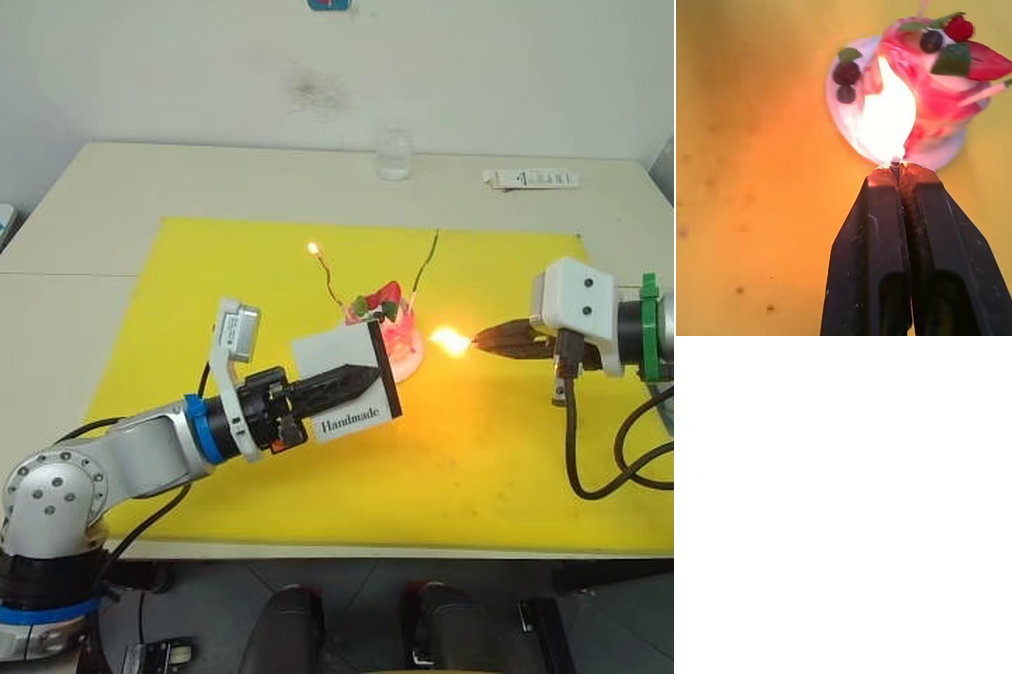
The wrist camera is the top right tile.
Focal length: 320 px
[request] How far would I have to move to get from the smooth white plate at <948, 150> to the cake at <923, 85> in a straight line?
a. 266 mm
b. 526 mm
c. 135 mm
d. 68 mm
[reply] d
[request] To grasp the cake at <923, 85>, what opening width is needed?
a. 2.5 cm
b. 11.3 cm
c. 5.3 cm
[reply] b
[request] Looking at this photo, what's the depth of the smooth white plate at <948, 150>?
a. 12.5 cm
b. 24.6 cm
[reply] b
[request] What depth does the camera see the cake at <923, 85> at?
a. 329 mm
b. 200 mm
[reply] b
